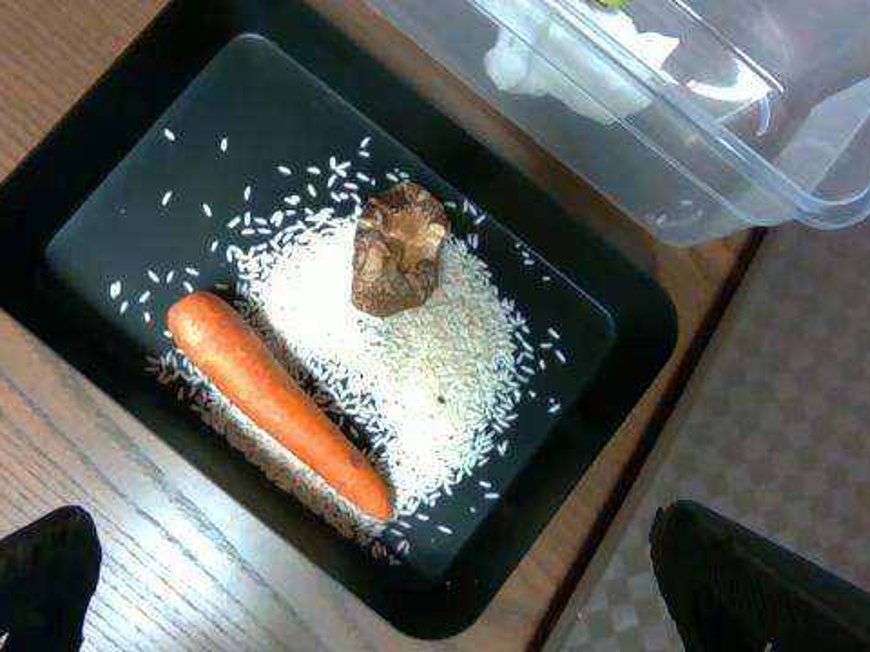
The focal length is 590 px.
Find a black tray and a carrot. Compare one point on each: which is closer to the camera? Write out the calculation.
Black tray: pixel (73, 227), depth ≈ 28.4 cm
Carrot: pixel (218, 341), depth ≈ 25.3 cm
Comparison: 25.3 < 28.4
Closer: carrot
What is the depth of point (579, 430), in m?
0.27
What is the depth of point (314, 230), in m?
0.29
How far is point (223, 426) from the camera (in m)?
0.28
